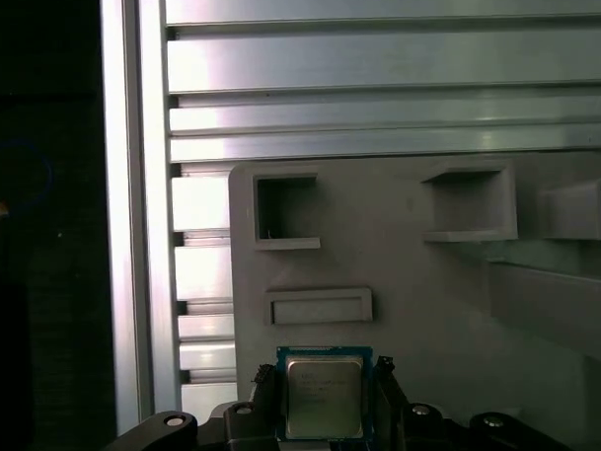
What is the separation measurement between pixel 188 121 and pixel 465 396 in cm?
22.5

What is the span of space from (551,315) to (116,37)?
0.267 meters

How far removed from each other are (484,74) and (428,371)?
0.177 metres

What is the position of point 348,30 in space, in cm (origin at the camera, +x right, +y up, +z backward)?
(2.9, 11.6, -23.1)

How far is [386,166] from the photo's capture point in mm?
222

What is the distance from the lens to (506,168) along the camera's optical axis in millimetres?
185

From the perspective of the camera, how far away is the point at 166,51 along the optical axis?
0.227 metres

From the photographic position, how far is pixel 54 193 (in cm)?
107.1

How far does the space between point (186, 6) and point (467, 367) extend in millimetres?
265

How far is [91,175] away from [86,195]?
0.193 ft

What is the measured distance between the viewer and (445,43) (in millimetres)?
230

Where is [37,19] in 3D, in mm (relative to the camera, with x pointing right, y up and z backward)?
(-724, 569, -1070)

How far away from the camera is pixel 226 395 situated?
0.739 feet

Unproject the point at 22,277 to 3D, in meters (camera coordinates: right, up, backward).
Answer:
(-0.769, -0.144, -1.067)

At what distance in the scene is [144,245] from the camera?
0.228 metres

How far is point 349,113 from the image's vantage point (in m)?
0.230

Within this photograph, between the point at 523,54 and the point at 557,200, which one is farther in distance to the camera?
the point at 523,54

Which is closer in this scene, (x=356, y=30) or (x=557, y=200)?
(x=557, y=200)

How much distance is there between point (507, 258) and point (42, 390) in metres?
1.257

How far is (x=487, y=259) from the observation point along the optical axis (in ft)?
0.729
